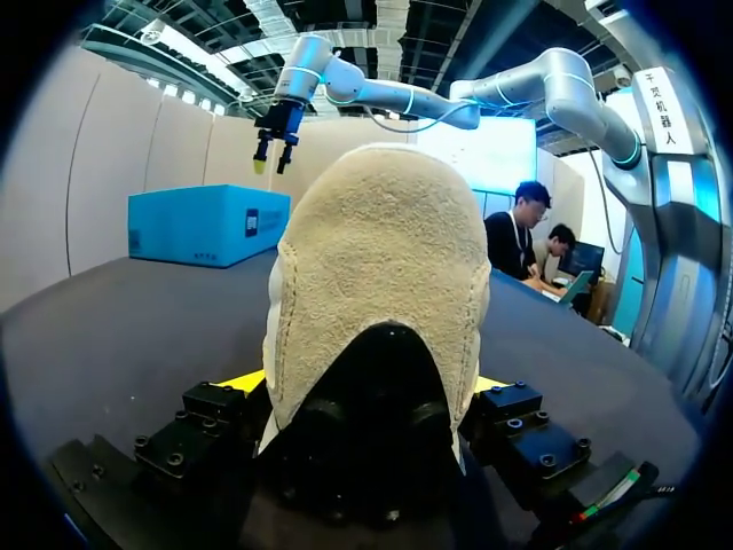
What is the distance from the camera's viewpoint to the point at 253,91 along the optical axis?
3.631 m

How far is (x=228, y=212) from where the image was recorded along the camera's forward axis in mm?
344

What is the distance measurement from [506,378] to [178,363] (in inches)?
9.74

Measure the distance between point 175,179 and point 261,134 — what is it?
1.974 metres

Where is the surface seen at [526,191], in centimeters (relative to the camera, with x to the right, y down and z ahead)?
(90.9, -49.6, 107.1)

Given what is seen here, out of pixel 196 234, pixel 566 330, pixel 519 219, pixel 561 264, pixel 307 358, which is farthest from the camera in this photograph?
pixel 561 264

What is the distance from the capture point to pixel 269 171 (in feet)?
8.028

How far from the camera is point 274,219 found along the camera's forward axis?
0.565m

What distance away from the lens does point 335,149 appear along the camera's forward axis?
2219 mm

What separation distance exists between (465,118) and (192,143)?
2381mm

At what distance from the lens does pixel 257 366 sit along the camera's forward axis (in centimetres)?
14.9

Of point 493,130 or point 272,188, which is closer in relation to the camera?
point 493,130

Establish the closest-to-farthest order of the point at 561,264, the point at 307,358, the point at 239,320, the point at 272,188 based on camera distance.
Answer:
1. the point at 307,358
2. the point at 239,320
3. the point at 561,264
4. the point at 272,188

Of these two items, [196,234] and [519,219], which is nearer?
[196,234]

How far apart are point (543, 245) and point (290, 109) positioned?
6.347 feet

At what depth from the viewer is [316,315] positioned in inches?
2.17

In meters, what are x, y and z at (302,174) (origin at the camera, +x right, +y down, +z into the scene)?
(-0.662, -1.142, 2.388)

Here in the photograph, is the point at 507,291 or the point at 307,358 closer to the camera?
the point at 307,358

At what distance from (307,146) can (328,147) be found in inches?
10.48

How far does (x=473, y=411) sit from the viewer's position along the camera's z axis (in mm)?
73

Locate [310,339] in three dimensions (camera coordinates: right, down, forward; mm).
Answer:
(-13, 14, 55)

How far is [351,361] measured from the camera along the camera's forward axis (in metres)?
0.052

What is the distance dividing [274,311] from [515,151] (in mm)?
1954
